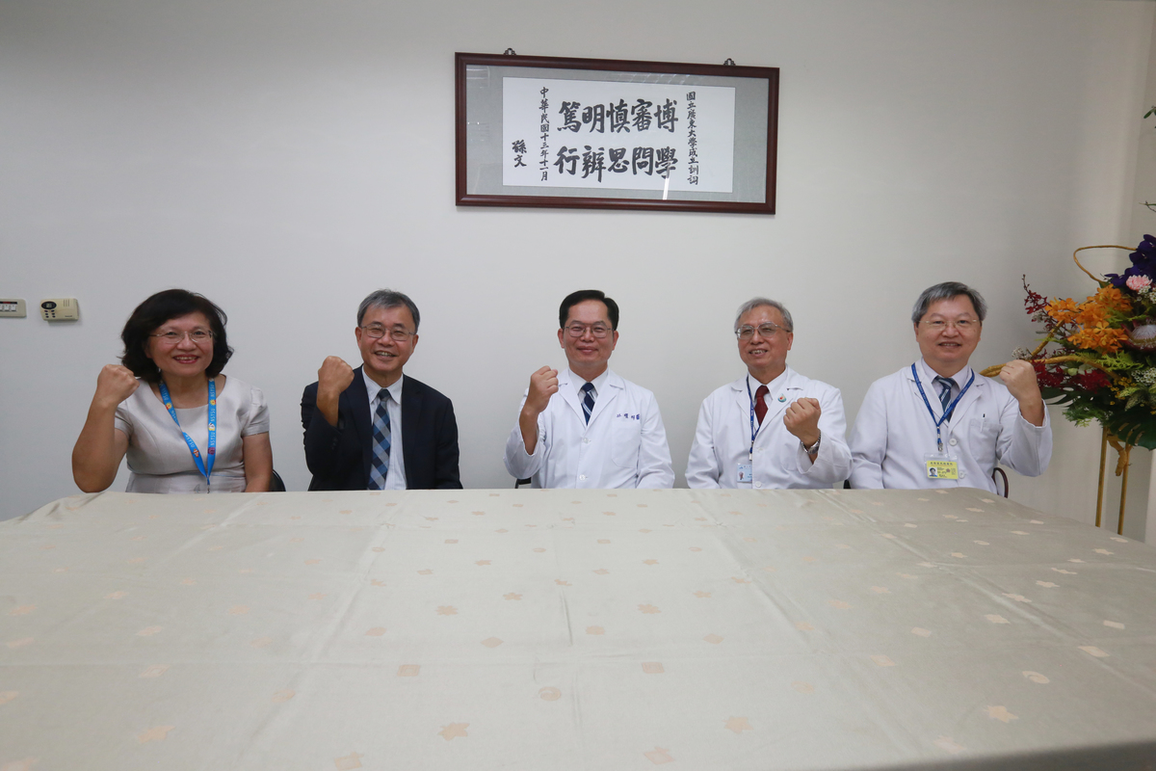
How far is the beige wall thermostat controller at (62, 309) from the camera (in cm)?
253.1
